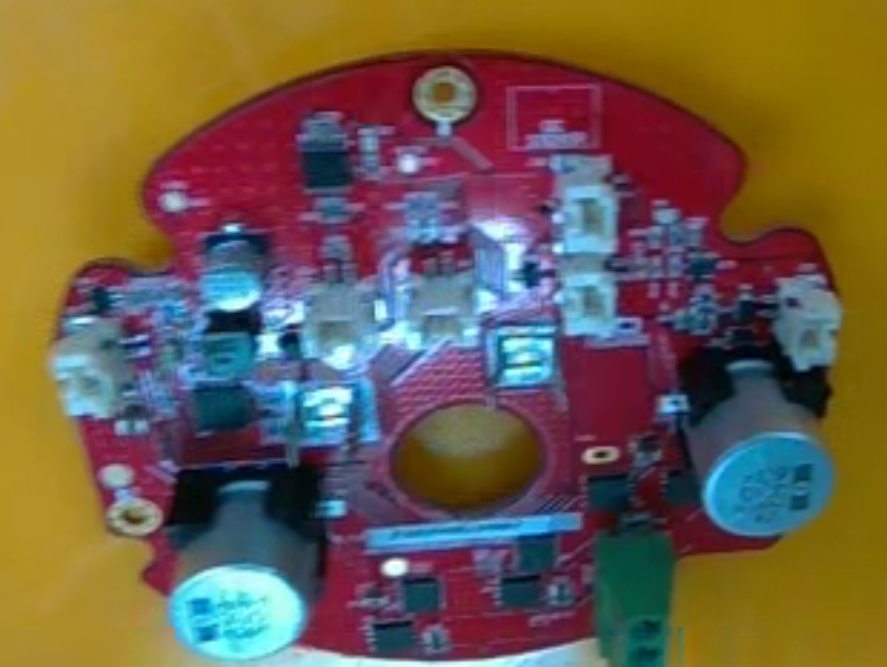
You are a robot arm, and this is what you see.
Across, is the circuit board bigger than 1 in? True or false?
true

